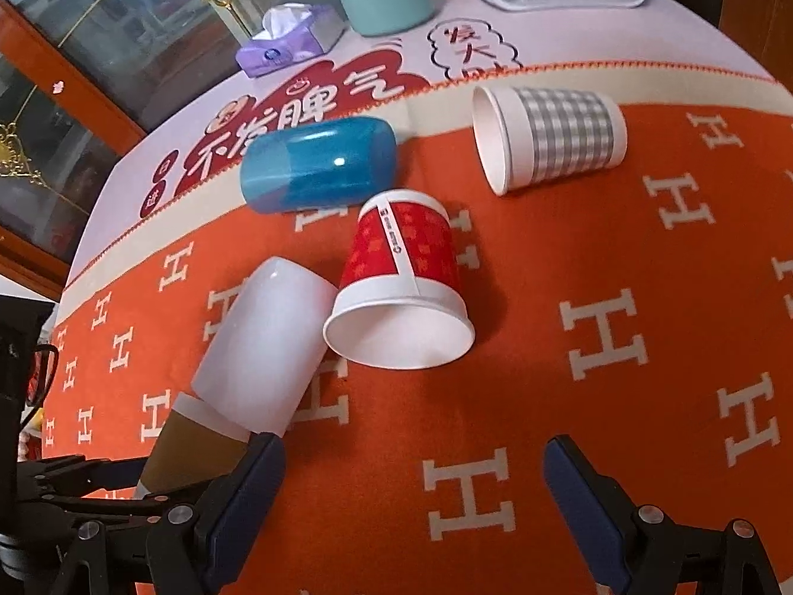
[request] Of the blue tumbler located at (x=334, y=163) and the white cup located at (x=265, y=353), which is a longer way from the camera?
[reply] The blue tumbler is the more distant one.
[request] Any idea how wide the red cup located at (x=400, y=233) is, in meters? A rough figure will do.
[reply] Probably around 0.06 meters.
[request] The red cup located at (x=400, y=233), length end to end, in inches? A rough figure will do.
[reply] 4 inches.
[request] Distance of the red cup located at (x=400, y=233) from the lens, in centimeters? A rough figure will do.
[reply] The depth is 17 centimeters.
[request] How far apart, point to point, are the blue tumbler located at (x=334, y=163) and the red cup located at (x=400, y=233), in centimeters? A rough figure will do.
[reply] Close to 9 centimeters.
